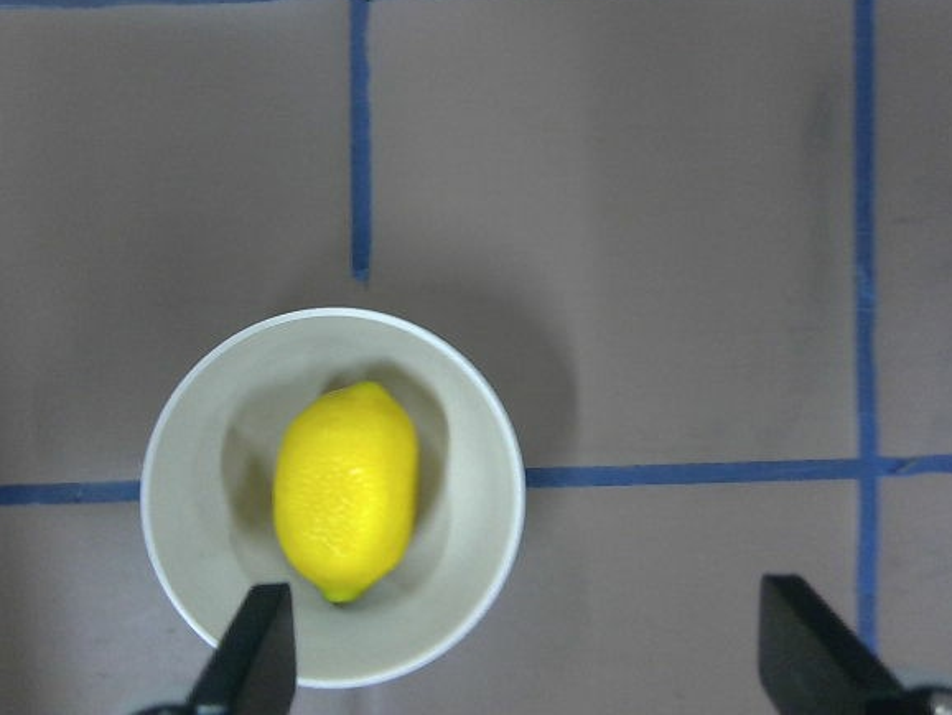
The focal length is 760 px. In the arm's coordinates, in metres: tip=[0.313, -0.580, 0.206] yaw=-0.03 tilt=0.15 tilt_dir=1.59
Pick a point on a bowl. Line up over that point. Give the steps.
Bowl: pixel (210, 537)
Going straight down, the gripper lands at: (499, 482)
Gap right in the picture ≈ -0.124 m
Gap up in the picture ≈ -0.024 m
Picture right, in the arm's axes = (cos(yaw), sin(yaw)) = (cos(-0.03), sin(-0.03)) = (1.000, -0.030)
Picture up, in the arm's axes = (-sin(yaw), cos(yaw)) = (0.030, 1.000)
Move = gap right · picture right + gap up · picture up = -0.124 · (1.000, -0.030) + (-0.024) · (0.030, 1.000) = (-0.125, -0.020) m
Goal = tip + move = (0.313, -0.580) + (-0.125, -0.020) = (0.188, -0.600) m
Length of the move = √((-0.125)² + (-0.020)²) = 0.127 m
Already lined up (within 0.02 m)? 0.127 ≥ 0.02, so no
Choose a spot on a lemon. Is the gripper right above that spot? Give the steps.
Lemon: pixel (346, 475)
Going straight down, the gripper lands at: (499, 482)
Gap right in the picture ≈ -0.062 m
Gap up in the picture ≈ 0.004 m
Picture right, in the arm's axes = (cos(yaw), sin(yaw)) = (cos(-0.03), sin(-0.03)) = (1.000, -0.030)
Picture up, in the arm's axes = (-sin(yaw), cos(yaw)) = (0.030, 1.000)
Move = gap right · picture right + gap up · picture up = -0.062 · (1.000, -0.030) + 0.004 · (0.030, 1.000) = (-0.062, 0.006) m
Goal = tip + move = (0.313, -0.580) + (-0.062, 0.006) = (0.251, -0.574) m
Length of the move = √((-0.062)² + 0.006²) = 0.062 m
Lined up (within 0.02 m)? 0.062 ≥ 0.02, so no
